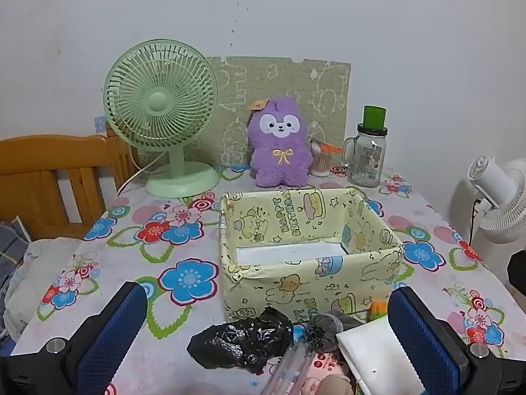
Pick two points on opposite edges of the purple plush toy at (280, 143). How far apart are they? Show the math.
Actual span ≈ 13.1 cm
Edges: (251, 147), (308, 140)
Span in pixels = √((308 - 251)² + (147 - 140)²) = 57 px
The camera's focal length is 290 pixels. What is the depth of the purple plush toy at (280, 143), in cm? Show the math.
Depth = focal length × actual span / span in pixels = 290 × 13.1 / 57 = 66.6 cm
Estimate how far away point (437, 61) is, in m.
0.66
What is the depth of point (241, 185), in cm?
65.9
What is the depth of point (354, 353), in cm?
22.7
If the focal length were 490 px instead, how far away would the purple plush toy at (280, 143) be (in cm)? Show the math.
Depth = focal length × actual span / span in pixels = 490 × 13.1 / 57 = 112.6 cm
